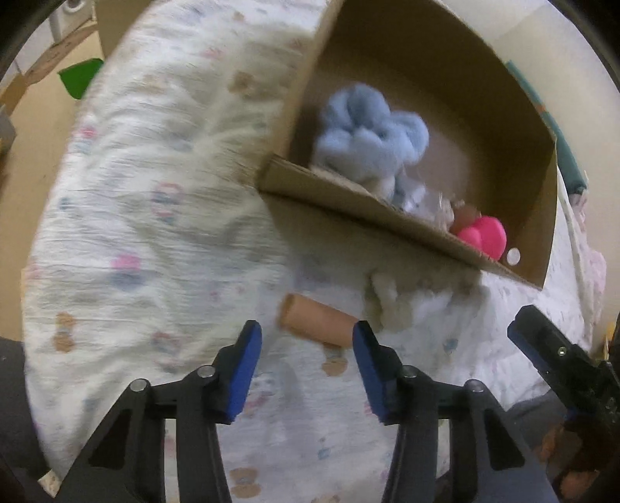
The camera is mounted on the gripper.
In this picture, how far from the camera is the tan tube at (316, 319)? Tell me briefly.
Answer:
Relative to the camera, the tan tube at (316, 319) sits at a depth of 15.0 centimeters.
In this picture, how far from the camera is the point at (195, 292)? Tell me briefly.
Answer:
Relative to the camera, the point at (195, 292) sits at a depth of 13.0 centimeters.
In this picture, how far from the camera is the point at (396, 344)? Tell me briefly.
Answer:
Relative to the camera, the point at (396, 344) sits at a depth of 17.2 centimeters.
